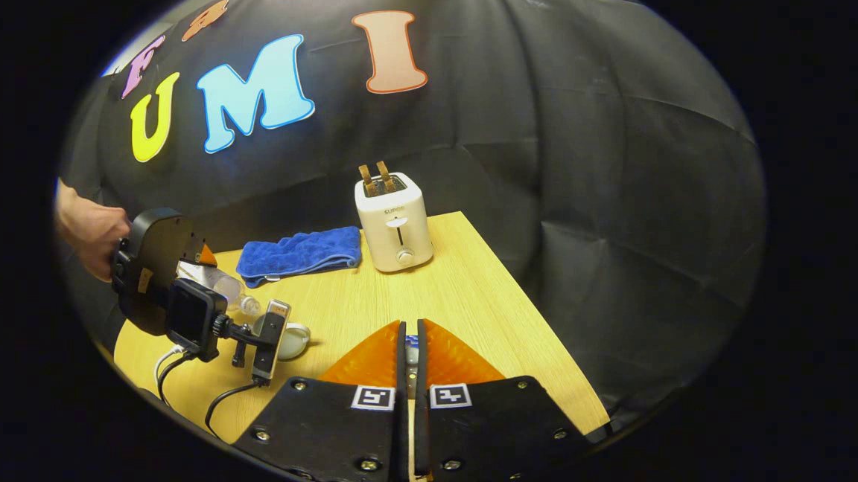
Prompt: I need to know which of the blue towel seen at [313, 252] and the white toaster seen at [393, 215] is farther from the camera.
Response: the blue towel

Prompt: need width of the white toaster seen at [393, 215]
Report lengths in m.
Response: about 0.115 m

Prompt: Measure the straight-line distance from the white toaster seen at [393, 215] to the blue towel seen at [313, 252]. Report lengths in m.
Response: about 0.240 m

